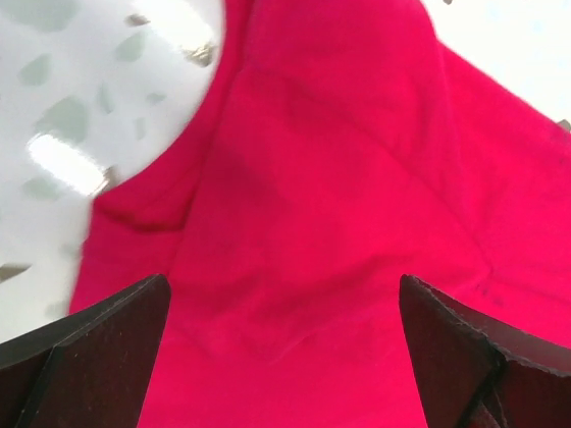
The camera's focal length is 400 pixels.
In this image, point (415, 192) is behind point (209, 115) by roughly 37 mm.
Point (19, 308) is more remote from the camera than point (550, 355) by 149 mm.
Measured from the camera, point (332, 417) is 289 mm away.
Relative to the camera, point (330, 351) sits at a depth of 273 mm.
The direct distance between point (481, 188) and point (550, 355) works out to 214 mm.
Point (19, 308) and point (330, 351) are 189 mm apart.
The camera depth at point (481, 188) is 264 mm.
The direct distance between point (332, 417) and point (415, 192) works out to 175 mm.
